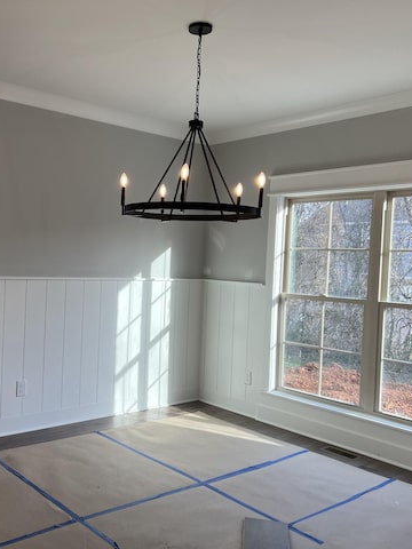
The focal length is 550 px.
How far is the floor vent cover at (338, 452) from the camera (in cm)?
397.9
